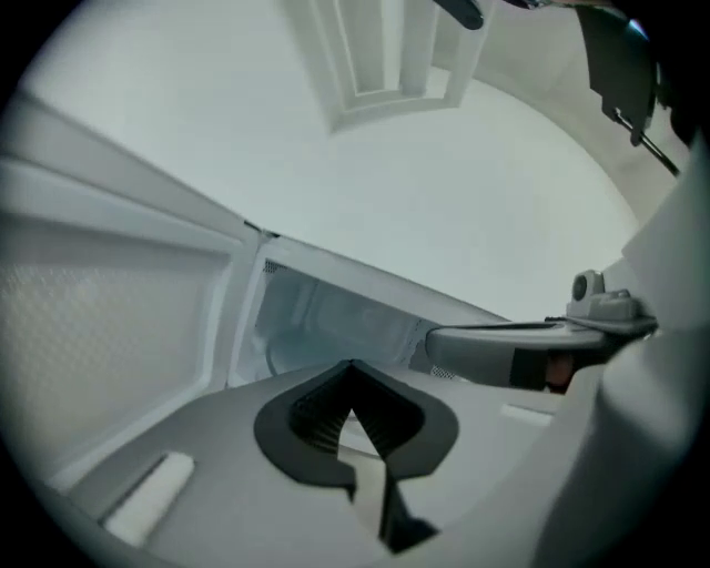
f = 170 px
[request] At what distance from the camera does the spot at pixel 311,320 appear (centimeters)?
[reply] Its depth is about 44.7cm.
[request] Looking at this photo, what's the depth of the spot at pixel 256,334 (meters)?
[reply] Close to 0.254m.
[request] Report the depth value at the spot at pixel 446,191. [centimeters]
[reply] It's about 51.4cm away.
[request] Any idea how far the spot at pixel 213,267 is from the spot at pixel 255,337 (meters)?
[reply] roughly 0.161m
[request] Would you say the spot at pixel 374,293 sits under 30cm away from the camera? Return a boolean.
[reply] True
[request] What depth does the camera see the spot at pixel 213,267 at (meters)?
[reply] Roughly 0.131m from the viewpoint.
